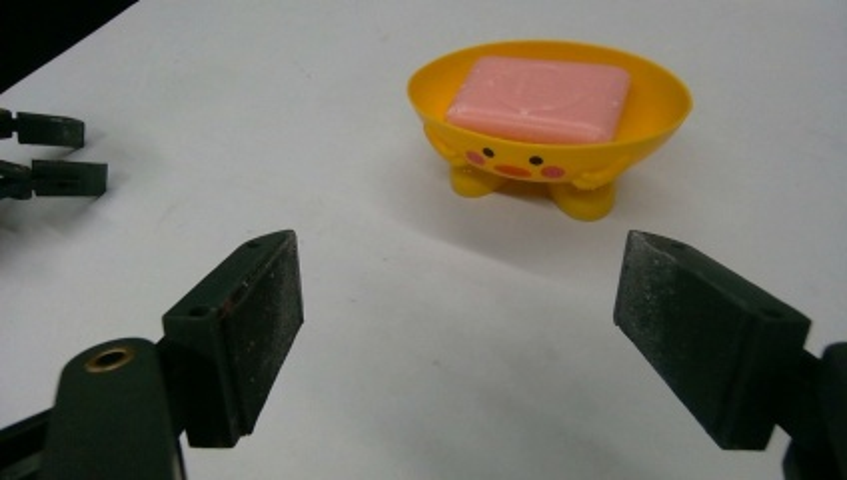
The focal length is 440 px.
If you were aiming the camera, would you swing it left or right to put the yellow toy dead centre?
Right.
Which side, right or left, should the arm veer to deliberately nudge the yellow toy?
Right.
